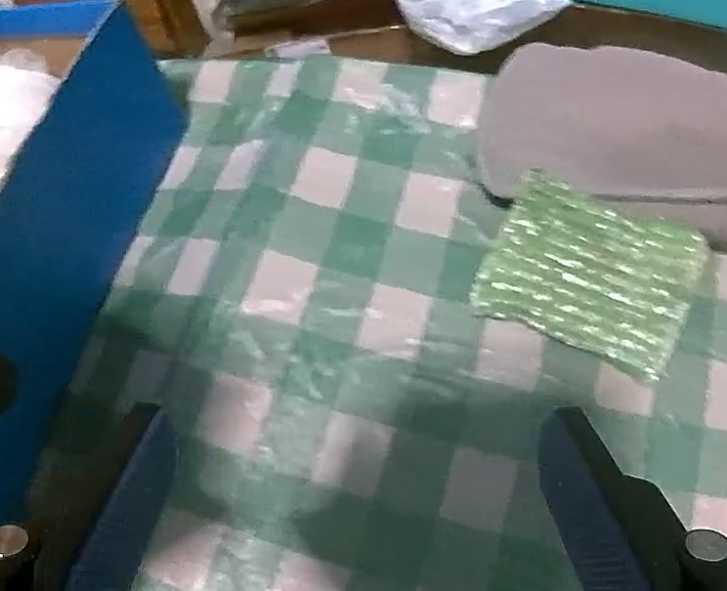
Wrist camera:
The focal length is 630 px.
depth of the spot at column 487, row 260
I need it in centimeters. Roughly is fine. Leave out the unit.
31
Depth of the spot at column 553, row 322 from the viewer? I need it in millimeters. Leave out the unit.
299
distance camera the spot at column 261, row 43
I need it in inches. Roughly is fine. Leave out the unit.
32
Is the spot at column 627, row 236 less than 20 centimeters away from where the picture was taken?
No
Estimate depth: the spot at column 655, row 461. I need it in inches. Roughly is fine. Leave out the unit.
11
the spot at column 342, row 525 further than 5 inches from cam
Yes
